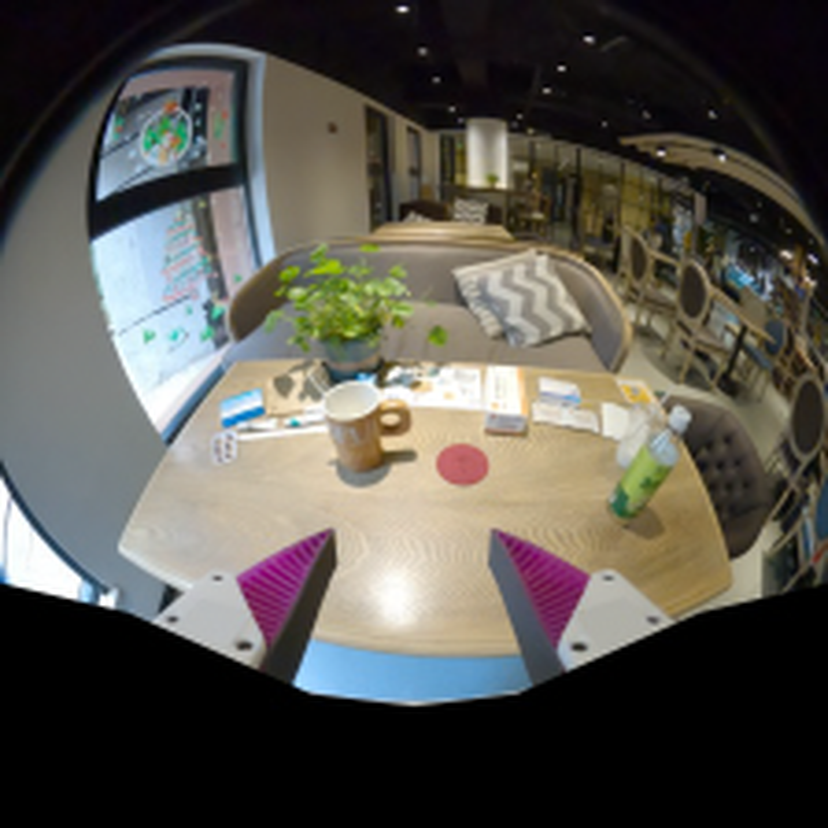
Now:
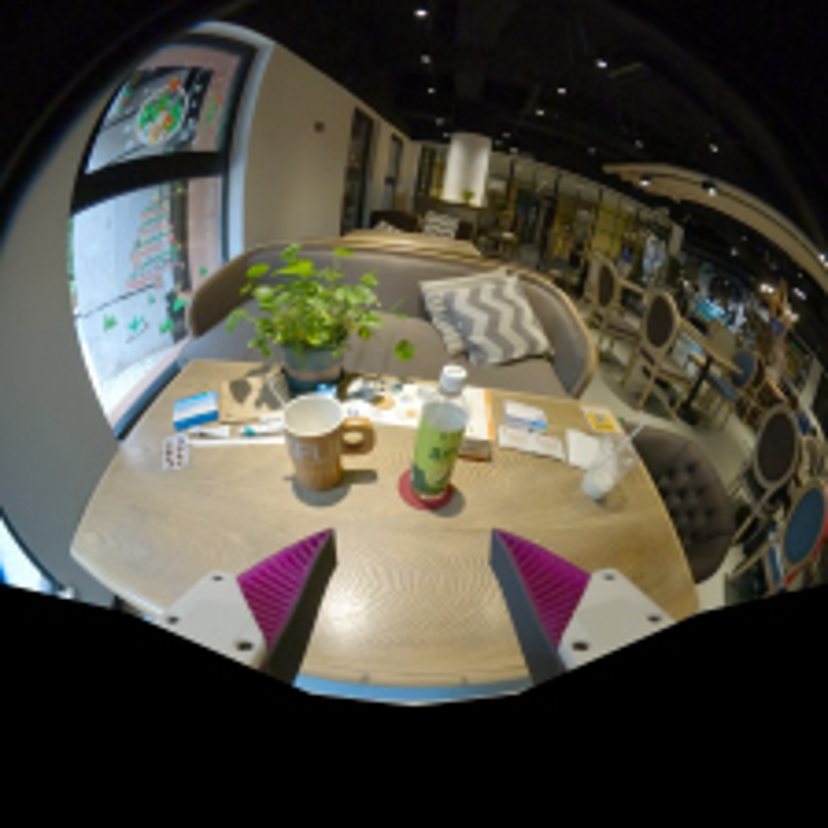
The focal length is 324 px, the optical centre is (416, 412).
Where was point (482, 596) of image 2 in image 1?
hidden
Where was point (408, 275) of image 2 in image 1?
[440, 264]
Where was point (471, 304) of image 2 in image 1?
[504, 287]
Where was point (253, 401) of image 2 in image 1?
[297, 394]
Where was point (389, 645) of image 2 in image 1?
[424, 613]
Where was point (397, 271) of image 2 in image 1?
[429, 261]
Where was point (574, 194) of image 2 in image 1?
[597, 168]
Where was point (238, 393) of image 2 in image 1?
[282, 388]
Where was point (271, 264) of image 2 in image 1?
[302, 266]
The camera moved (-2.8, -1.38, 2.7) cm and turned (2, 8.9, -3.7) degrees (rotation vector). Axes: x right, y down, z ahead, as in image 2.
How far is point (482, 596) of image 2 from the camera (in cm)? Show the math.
In image 1: hidden, so can't triangulate
Estimated depth ≈ 37.5 cm
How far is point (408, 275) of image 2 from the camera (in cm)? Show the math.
In image 1: (440, 264)
Lens distortion: too large to triangulate
Estimated depth ≈ 148.6 cm
